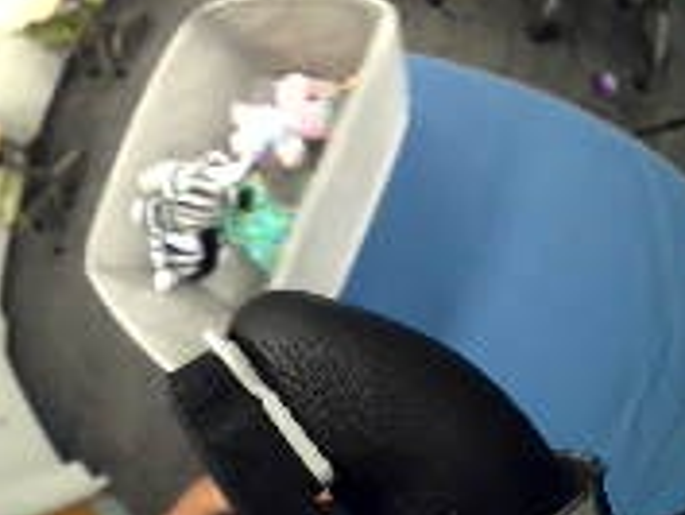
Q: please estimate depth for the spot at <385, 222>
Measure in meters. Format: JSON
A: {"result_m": 0.377}
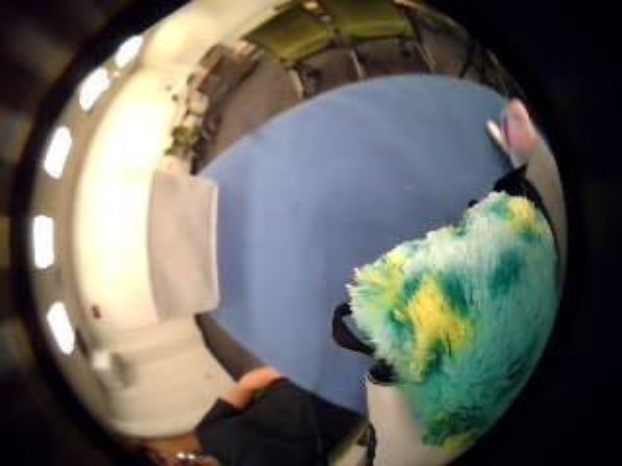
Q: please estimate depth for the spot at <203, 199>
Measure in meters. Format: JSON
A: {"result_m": 0.325}
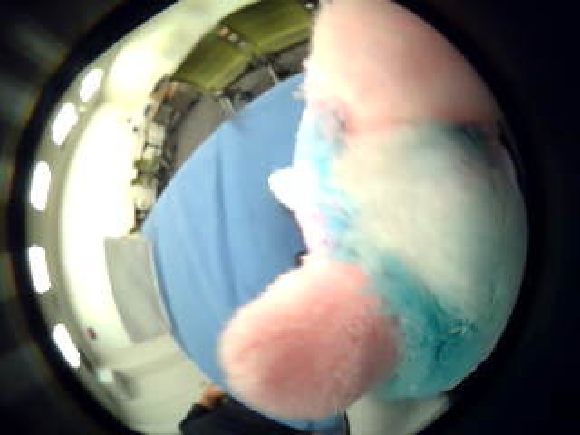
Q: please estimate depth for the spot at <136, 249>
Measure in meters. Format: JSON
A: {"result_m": 0.330}
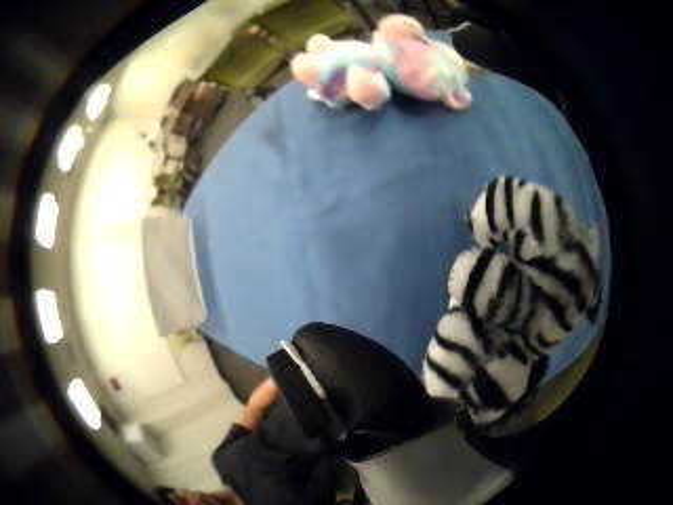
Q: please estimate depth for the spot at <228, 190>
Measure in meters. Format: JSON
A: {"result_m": 0.286}
